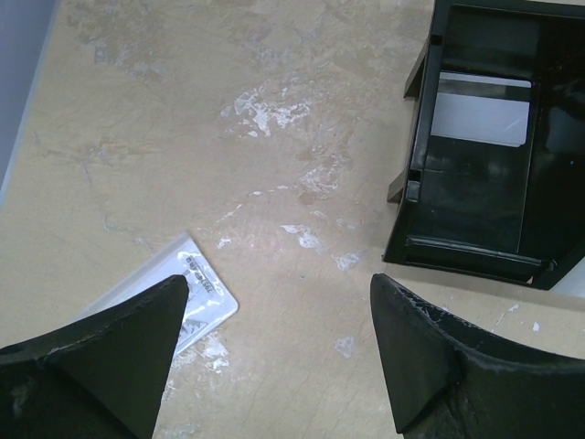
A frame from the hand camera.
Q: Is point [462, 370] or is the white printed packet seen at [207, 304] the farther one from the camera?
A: The white printed packet seen at [207, 304].
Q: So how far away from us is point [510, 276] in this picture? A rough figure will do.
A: Approx. 252 millimeters.
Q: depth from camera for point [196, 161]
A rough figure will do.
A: Approx. 316 millimeters.
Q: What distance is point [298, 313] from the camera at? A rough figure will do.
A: Approx. 297 millimeters.
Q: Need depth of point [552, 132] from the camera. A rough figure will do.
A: Approx. 272 millimeters.
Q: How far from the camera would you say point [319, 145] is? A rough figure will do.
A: Approx. 307 millimeters.
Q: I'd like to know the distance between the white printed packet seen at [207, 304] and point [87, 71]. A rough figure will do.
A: Approx. 248 millimeters.
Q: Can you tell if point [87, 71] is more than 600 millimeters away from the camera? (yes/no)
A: No.
